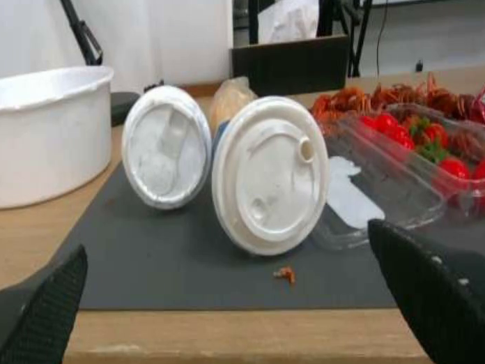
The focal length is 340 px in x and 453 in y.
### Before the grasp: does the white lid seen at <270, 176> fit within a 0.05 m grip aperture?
no

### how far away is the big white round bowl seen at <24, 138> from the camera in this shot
I'd say 0.355 m.

